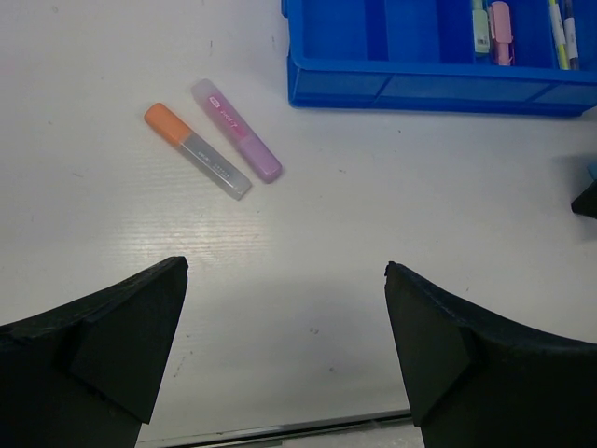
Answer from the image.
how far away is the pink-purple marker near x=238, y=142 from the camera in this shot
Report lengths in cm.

about 34.9cm

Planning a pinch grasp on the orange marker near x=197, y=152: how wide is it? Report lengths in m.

about 0.024m

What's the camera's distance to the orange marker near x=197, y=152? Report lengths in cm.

about 34.3cm

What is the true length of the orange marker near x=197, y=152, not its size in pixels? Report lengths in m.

about 0.119m

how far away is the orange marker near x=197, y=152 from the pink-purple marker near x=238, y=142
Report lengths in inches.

about 1.6in

